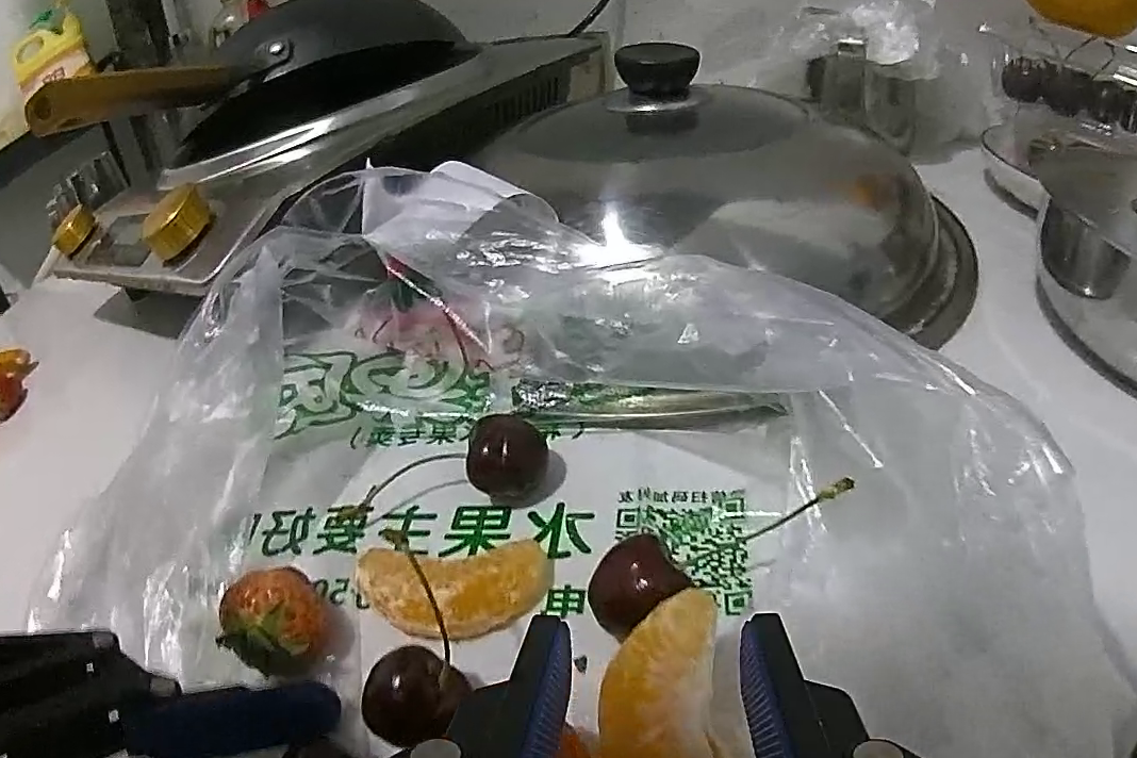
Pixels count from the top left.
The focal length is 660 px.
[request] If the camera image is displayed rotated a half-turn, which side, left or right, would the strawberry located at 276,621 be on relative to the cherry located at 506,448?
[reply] Right
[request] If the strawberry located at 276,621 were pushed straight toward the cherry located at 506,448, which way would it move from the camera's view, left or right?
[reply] Right
